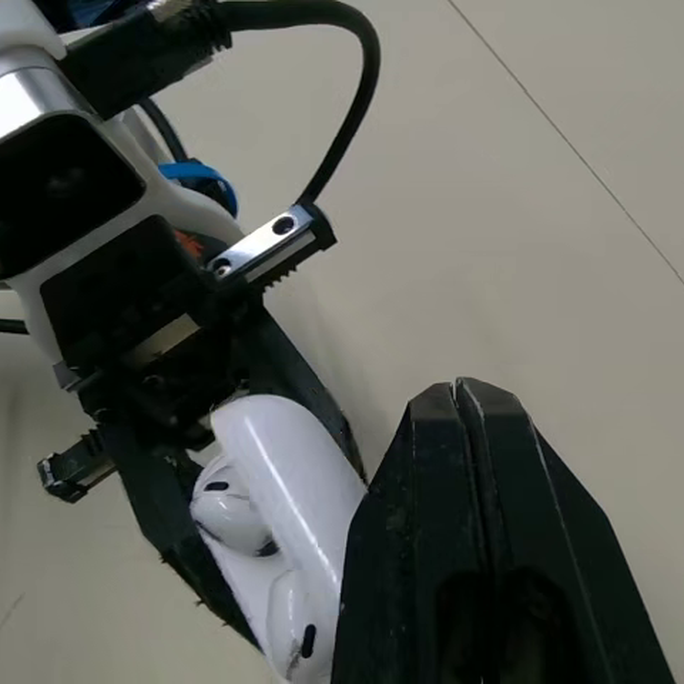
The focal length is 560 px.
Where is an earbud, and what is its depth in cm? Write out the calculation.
Position in the image: (224, 512)
Edge pixels: (206, 479), (249, 555)
Size in the image = sqrt((249 - 206)^2 + (555 - 479)^2) = 87 px
Real size: about 1.5 cm
Depth = focal length * real size / size in the image = 560 * 1.5 / 87 = 9.7 cm
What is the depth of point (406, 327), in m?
0.29
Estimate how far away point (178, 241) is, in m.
0.14
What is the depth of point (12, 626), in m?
0.21
